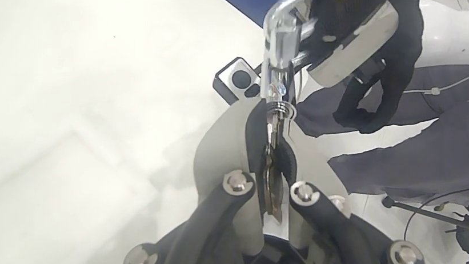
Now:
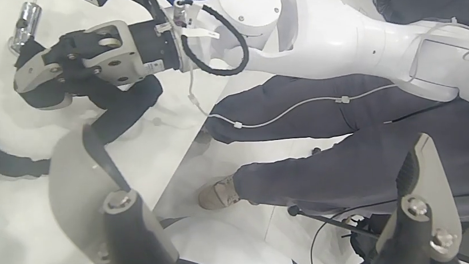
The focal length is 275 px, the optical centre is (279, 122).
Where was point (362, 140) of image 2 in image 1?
[447, 123]
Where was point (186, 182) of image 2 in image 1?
hidden
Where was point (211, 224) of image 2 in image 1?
hidden
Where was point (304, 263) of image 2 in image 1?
hidden
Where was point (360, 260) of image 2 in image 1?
out of view
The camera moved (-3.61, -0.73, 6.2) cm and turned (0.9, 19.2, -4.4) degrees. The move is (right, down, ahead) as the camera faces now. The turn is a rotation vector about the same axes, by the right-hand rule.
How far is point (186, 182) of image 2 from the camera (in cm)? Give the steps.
In image 1: hidden, so can't triangulate
Depth by eye: about 108.1 cm
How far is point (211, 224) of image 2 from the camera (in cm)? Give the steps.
In image 1: hidden, so can't triangulate
Depth by eye: about 80.4 cm
